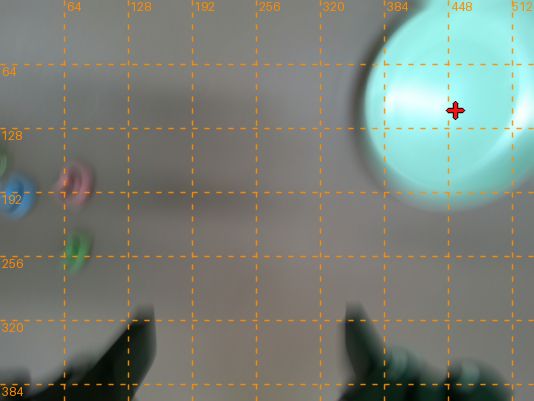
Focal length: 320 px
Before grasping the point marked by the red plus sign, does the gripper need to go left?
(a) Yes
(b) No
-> b
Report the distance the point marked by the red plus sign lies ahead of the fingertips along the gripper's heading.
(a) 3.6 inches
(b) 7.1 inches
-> b
